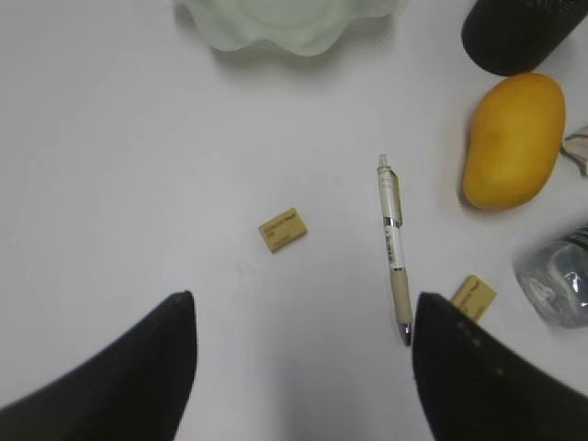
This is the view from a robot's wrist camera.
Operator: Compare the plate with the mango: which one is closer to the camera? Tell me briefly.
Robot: That would be the mango.
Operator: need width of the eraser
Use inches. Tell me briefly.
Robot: roughly 0.9 inches
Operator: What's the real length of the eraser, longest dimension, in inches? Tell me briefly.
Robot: It comes to about 1.3 inches.
